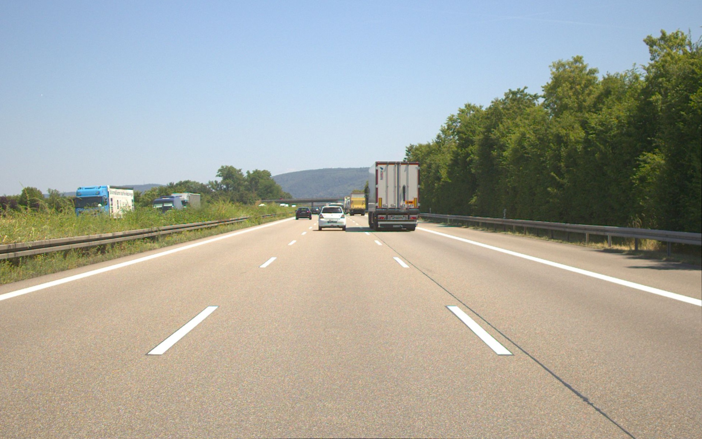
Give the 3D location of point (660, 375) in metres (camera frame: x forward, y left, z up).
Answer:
(11.25, -2.80, -1.43)

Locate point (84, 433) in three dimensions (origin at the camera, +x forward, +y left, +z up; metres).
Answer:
(8.41, 1.77, -1.45)

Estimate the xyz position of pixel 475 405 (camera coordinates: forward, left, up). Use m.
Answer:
(9.62, -0.97, -1.45)

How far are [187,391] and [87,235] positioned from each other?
23794 mm

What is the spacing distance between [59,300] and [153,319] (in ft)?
12.5

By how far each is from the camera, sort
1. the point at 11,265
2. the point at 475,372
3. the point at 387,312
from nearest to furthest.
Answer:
the point at 475,372, the point at 387,312, the point at 11,265

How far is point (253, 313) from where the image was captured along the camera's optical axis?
691 inches

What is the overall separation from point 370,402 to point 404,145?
62341 mm

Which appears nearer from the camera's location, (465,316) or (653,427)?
(653,427)

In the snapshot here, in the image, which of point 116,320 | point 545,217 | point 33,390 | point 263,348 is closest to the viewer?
point 33,390

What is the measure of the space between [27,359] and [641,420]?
6188mm

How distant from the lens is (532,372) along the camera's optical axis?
11485 mm

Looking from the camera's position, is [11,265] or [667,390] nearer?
[667,390]

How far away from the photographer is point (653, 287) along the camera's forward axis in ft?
76.8

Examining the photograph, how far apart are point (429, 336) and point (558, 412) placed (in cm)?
534

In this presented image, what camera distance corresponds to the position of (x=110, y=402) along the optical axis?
9707mm

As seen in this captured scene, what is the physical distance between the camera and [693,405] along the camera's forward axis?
9.65 meters

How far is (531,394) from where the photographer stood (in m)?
10.1

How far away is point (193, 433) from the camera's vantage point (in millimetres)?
8413

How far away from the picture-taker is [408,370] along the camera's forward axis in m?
11.6

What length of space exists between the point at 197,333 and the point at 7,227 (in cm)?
1366

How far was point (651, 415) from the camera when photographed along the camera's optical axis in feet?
30.0

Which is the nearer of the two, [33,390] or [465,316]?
[33,390]
